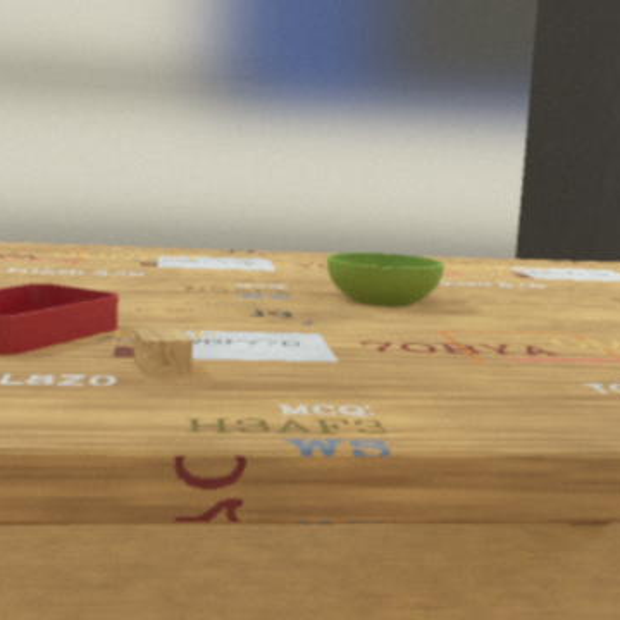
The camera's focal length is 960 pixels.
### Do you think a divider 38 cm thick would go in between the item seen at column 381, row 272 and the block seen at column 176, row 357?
No

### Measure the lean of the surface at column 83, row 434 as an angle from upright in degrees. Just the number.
90

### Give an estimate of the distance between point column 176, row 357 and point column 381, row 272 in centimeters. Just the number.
23

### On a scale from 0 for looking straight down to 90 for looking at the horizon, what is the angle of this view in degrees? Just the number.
80

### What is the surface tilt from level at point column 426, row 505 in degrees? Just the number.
90

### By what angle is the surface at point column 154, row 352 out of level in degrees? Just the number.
90

